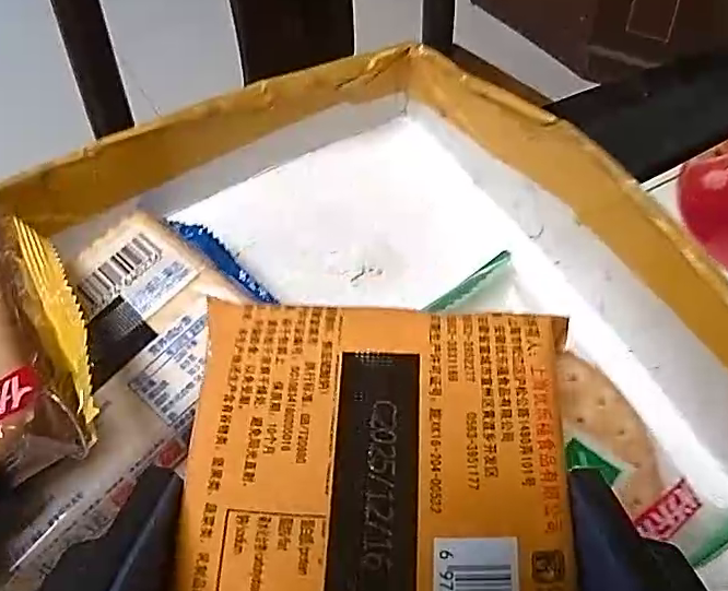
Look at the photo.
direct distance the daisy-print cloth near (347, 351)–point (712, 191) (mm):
daisy-print cloth not found
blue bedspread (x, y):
not in view
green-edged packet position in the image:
(643, 481)
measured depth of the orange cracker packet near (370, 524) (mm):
107
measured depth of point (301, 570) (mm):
103
